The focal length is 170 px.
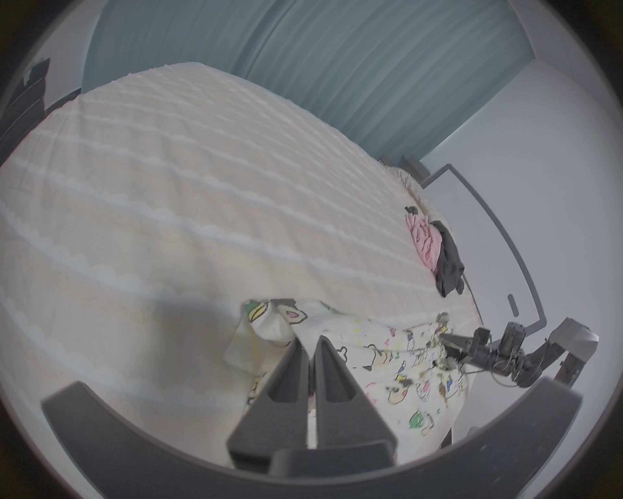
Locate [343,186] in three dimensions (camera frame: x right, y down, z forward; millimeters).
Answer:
(89, -170, 433)

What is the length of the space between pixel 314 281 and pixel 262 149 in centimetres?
28.1

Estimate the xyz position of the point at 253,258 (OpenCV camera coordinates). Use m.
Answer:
(-0.062, 0.009, 0.176)

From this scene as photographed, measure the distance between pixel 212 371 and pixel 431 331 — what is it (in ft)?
1.27

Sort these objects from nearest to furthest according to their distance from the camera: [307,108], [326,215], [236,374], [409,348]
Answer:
[236,374]
[409,348]
[326,215]
[307,108]

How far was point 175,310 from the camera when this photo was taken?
0.11 m

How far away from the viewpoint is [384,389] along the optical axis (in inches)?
6.29

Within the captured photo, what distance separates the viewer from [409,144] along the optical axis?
4.403 ft

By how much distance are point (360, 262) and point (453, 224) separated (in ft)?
4.39

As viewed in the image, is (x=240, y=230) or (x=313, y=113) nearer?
(x=240, y=230)

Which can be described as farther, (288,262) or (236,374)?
(288,262)

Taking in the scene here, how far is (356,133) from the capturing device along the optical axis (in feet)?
3.92

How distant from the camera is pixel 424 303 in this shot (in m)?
0.37

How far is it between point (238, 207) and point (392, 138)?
1.71m

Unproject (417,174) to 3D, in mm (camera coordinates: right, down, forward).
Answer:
(1034, -733, 1380)

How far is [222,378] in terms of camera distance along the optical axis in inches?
4.02

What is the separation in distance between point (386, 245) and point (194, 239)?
0.39 metres

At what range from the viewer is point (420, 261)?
0.51 metres

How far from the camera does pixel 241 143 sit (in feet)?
0.91

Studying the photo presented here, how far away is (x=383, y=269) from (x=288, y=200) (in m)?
0.23

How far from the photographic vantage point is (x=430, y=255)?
1.660ft

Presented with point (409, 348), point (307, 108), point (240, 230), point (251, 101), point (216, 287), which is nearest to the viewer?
point (216, 287)

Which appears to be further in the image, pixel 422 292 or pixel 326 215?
pixel 422 292
